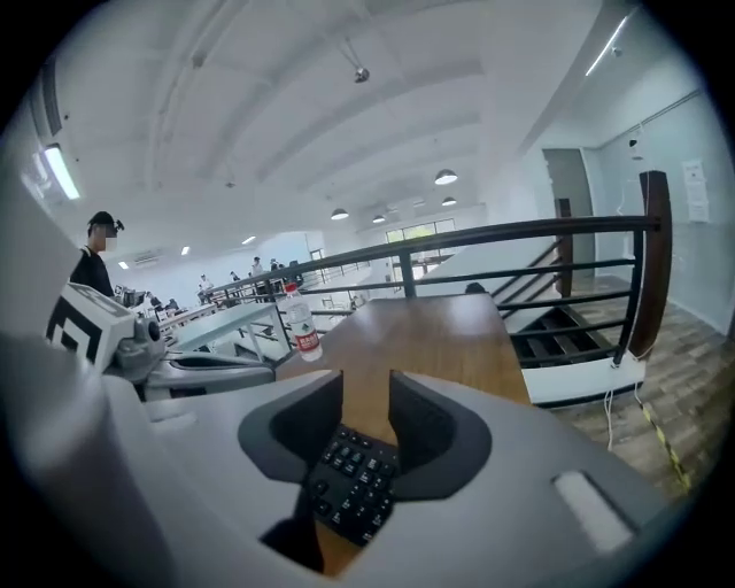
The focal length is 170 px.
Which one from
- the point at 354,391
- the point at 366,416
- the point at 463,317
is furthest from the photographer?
the point at 463,317

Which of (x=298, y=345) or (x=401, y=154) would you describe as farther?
(x=401, y=154)

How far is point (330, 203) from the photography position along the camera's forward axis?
5753 millimetres

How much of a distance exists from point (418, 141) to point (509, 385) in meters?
4.921

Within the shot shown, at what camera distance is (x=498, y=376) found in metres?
0.264

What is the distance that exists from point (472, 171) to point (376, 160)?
3.341m

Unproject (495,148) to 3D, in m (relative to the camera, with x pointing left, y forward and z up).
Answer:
(-2.678, 2.550, 2.936)

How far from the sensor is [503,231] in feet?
2.112

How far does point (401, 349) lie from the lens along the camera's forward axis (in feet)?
1.459

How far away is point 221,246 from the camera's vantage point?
376.9 cm

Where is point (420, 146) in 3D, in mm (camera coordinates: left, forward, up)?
(-1319, 3514, 3536)

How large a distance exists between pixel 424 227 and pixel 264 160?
18.543 feet

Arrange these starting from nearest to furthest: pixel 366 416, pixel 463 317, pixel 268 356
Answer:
pixel 366 416 → pixel 463 317 → pixel 268 356

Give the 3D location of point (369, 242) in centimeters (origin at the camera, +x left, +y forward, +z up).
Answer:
(-5.8, 685.9, 184.1)

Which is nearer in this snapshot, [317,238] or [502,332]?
[502,332]

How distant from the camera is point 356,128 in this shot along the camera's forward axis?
2762 millimetres

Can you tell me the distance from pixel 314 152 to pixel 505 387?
4676mm

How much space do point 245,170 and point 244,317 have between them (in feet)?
13.016

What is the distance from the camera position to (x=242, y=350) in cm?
212.2

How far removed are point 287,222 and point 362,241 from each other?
300.1 centimetres

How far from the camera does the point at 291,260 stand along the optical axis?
216.87 inches

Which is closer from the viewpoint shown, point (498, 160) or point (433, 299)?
point (433, 299)

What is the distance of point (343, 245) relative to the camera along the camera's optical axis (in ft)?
21.031
